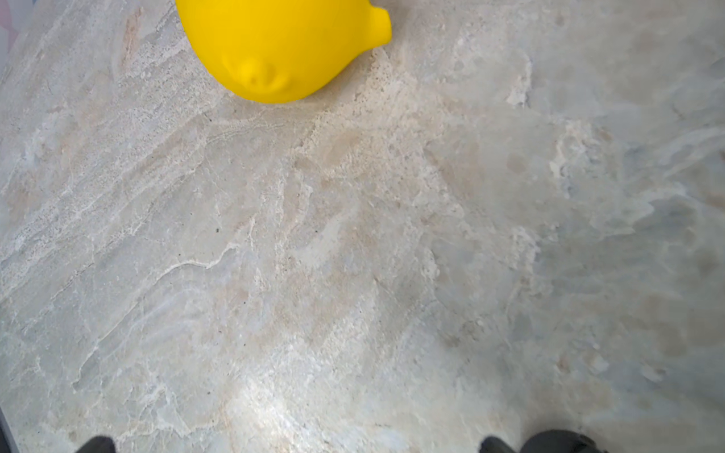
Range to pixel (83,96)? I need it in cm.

32.1 cm.

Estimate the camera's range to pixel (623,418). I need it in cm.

16.6 cm.

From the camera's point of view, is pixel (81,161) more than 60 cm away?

Nope.

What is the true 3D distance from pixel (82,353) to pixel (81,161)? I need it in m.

0.156 m.

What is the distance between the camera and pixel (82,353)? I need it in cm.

25.3 cm.

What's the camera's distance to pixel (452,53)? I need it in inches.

8.7 in.

